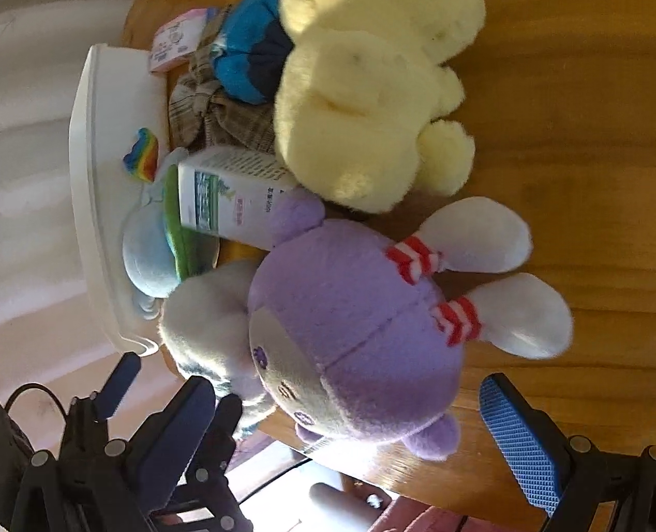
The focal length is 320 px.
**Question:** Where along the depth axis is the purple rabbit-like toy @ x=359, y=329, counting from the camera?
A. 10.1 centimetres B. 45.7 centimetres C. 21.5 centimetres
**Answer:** A.

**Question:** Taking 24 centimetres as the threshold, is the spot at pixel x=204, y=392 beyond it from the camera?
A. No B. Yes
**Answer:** A.

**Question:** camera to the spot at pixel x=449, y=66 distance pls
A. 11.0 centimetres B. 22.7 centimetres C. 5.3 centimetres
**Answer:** A.

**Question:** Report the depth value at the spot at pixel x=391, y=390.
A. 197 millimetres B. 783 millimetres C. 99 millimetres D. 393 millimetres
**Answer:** C.

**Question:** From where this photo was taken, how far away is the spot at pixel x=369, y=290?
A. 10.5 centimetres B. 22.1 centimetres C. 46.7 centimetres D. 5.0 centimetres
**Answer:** A.

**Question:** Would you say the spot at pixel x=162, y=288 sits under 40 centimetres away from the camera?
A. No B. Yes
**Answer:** B.

